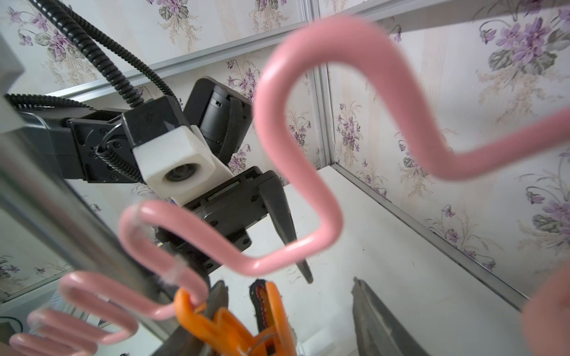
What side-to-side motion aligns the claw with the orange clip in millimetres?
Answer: 23 left
